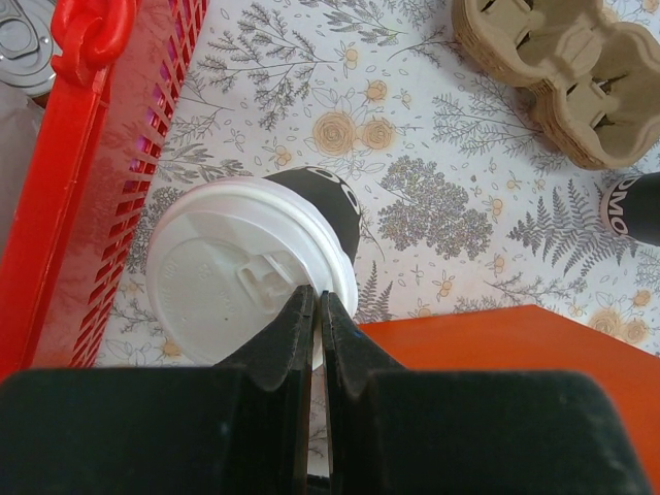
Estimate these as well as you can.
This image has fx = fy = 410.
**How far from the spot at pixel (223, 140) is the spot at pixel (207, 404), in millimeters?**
I get 354 millimeters.

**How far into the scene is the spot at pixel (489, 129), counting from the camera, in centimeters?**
39.2 centimeters, roughly.

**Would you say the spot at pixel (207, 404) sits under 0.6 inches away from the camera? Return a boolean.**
false

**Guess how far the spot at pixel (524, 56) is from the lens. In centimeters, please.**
Somewhere near 34.8 centimeters.

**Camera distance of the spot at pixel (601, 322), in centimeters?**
It's about 44.3 centimeters away.

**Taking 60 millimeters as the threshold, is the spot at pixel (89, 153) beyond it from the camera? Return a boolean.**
true

